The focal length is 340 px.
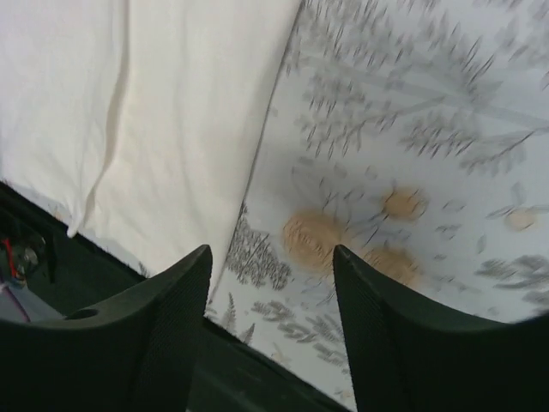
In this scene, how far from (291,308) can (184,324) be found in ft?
0.407

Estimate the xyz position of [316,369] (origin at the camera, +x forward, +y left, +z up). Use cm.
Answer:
(23.0, -2.9, -10.9)

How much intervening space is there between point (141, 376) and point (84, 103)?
22.5cm

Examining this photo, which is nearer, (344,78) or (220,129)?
(344,78)

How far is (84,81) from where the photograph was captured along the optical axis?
0.752 ft

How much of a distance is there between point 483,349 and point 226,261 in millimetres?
196

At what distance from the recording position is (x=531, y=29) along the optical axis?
11.9 cm

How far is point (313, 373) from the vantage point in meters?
0.233

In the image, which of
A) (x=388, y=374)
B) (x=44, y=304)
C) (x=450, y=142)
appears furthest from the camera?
(x=44, y=304)

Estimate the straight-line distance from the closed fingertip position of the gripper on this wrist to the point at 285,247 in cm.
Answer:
5.5

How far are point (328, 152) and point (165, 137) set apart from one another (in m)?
0.107

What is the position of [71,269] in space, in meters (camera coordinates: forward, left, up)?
(0.337, 0.205, -0.060)

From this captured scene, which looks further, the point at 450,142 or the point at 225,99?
the point at 225,99

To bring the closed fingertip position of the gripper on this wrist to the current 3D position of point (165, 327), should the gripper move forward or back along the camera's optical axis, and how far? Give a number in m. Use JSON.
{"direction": "back", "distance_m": 0.062}

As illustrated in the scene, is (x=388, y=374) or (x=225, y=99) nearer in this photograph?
(x=388, y=374)

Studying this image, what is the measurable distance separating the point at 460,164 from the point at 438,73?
0.129ft

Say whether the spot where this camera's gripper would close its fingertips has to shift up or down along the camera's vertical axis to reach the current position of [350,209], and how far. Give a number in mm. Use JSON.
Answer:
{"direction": "up", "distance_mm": 19}

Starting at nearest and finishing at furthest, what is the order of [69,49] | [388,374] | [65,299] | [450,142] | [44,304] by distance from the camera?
[388,374], [450,142], [69,49], [65,299], [44,304]

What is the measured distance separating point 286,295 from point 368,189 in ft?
0.299

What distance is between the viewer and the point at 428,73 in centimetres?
13.8

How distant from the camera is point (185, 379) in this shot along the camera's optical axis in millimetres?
107

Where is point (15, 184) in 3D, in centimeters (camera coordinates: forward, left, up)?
(32.4, 25.3, 2.5)

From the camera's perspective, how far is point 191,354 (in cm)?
11.3

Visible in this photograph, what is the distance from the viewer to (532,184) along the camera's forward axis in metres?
0.135

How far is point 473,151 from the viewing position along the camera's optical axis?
14.1 cm

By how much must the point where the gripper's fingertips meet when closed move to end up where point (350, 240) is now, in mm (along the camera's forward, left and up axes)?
(33, -42, 2)

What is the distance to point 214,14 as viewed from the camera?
0.170 metres
